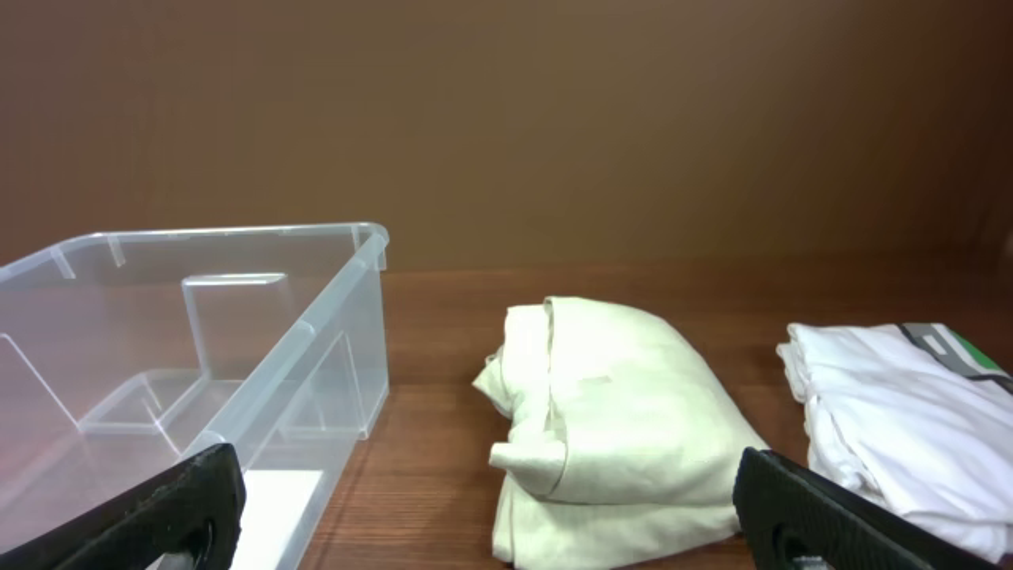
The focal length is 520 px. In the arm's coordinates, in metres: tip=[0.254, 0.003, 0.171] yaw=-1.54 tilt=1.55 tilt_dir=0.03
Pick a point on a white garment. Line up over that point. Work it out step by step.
White garment: pixel (630, 433)
Going straight down, the gripper lands: below the picture
Gap right in the picture ≈ 0.059 m
Gap up in the picture ≈ 0.137 m
Picture right, in the arm's axes = (cos(yaw), sin(yaw)) = (cos(-1.54), sin(-1.54)) = (0.031, -1.000)
Picture up, in the arm's axes = (-sin(yaw), cos(yaw)) = (1.000, 0.031)
Move = gap right · picture right + gap up · picture up = 0.059 · (0.031, -1.000) + 0.137 · (1.000, 0.031) = (0.139, -0.055) m
Goal = tip + move = (0.254, 0.003) + (0.139, -0.055) = (0.393, -0.052) m
Length of the move = √(0.139² + (-0.055)²) = 0.149 m
Already lined up (within 0.02 m)? 0.149 ≥ 0.02, so no
